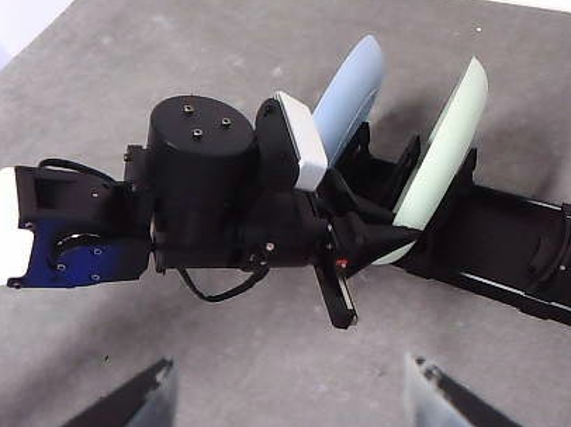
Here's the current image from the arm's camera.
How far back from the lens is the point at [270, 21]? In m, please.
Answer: 0.915 meters or so.
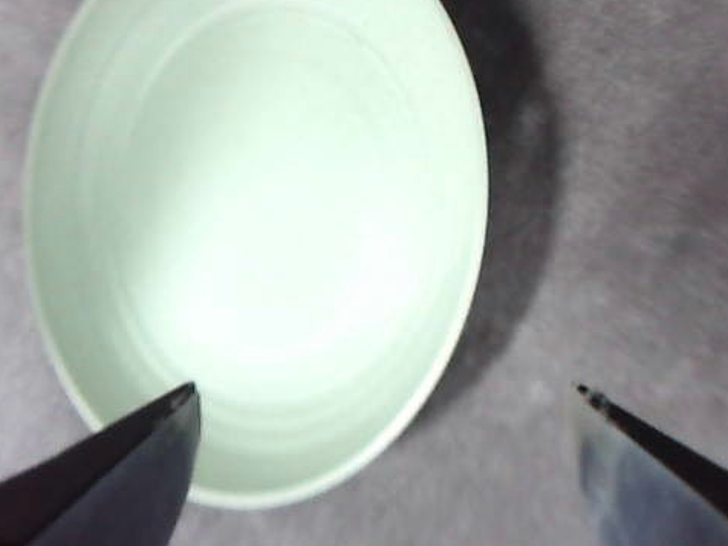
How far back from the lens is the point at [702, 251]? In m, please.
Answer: 0.182 meters or so.
